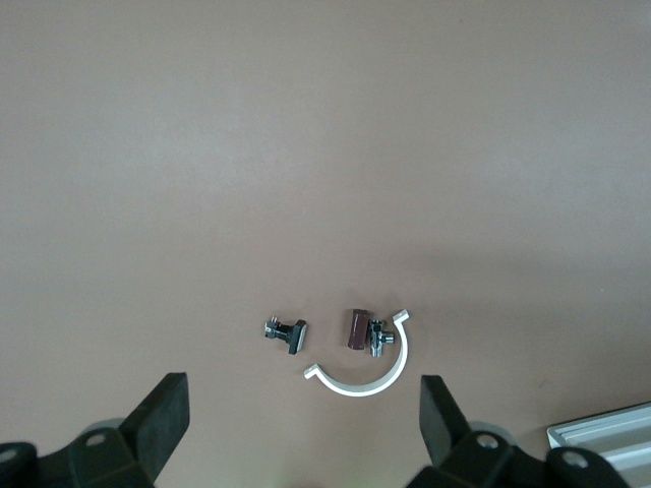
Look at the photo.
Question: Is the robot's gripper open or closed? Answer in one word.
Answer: Open

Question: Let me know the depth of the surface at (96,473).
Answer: 9 centimeters

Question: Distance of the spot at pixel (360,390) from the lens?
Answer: 66 centimeters

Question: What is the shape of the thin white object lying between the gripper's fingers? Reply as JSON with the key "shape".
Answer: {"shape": "curved arc"}

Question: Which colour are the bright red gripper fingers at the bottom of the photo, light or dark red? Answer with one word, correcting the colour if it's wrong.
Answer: Black

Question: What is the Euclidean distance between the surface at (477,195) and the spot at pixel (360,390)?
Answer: 37 centimeters

